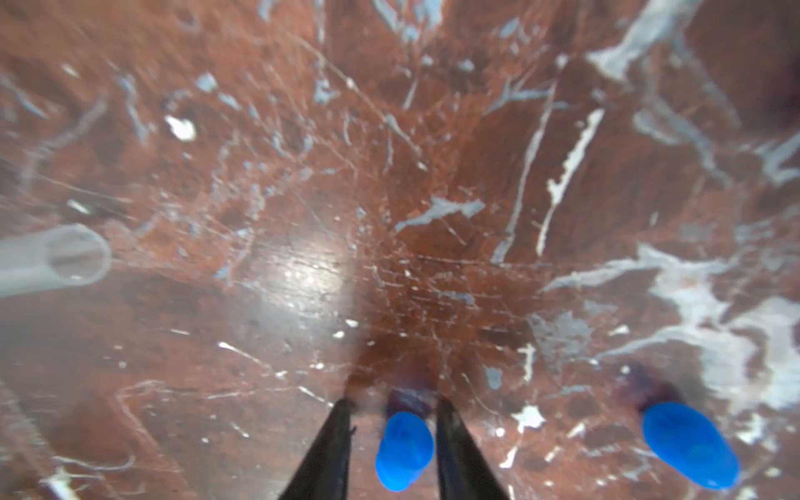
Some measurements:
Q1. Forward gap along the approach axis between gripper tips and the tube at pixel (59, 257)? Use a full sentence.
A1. The approach depth from the fingertips to the tube at pixel (59, 257) is about 0.5in.

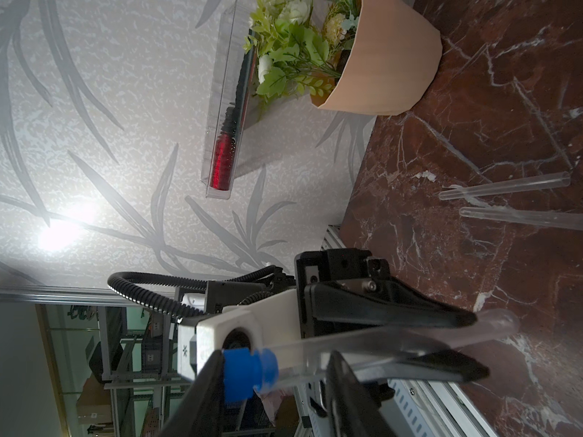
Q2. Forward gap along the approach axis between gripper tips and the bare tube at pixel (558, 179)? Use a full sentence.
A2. The approach depth from the fingertips to the bare tube at pixel (558, 179) is about 7.8in.

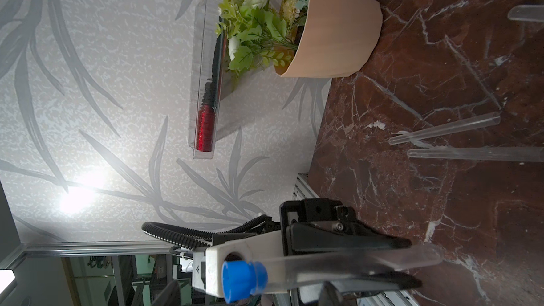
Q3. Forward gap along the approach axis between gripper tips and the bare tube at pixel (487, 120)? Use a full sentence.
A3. The approach depth from the fingertips to the bare tube at pixel (487, 120) is about 8.1in.

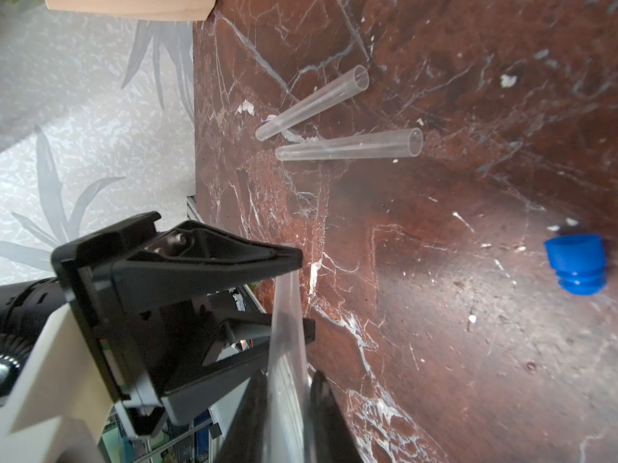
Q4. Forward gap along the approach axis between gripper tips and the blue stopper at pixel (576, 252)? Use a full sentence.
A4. The approach depth from the fingertips to the blue stopper at pixel (576, 252) is about 1.1in.

